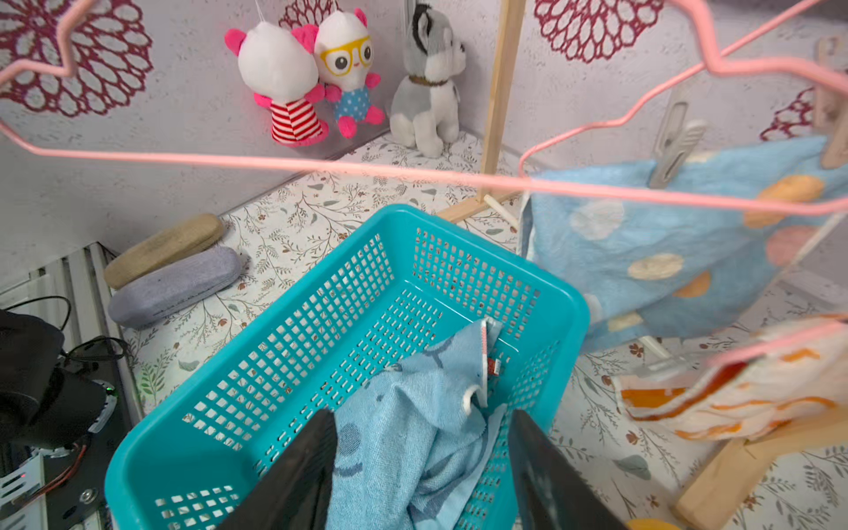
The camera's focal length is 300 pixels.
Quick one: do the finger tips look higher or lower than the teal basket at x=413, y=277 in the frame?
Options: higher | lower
lower
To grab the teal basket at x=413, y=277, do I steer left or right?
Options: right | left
left
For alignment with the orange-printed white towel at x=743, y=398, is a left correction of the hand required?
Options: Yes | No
No
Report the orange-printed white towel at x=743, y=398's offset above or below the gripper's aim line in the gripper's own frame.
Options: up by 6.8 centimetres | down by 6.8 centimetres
down by 6.8 centimetres
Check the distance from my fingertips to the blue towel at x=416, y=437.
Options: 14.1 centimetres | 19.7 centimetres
19.7 centimetres
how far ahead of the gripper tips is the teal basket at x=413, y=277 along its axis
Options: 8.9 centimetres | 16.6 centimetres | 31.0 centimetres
31.0 centimetres
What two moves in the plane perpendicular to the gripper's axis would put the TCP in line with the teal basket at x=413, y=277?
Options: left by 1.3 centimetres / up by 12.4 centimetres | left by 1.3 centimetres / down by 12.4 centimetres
left by 1.3 centimetres / down by 12.4 centimetres
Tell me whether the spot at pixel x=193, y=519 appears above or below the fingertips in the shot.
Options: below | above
below
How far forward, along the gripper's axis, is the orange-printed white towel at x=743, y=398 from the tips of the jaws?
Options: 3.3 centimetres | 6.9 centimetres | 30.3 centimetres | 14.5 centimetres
6.9 centimetres
